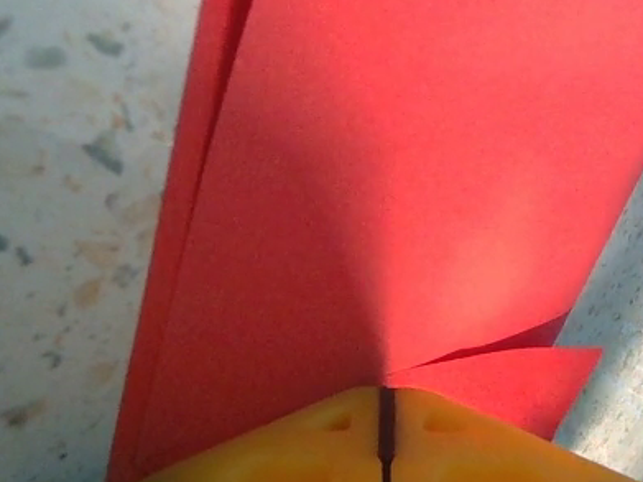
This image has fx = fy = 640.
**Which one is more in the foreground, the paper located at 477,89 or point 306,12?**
Point 306,12.

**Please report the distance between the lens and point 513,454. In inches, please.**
2.8 inches.

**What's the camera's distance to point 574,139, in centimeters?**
10.3 centimeters.

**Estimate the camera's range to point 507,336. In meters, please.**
0.119 meters.

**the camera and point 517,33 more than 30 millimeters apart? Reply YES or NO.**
YES.

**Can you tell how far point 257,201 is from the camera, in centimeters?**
6.2 centimeters.

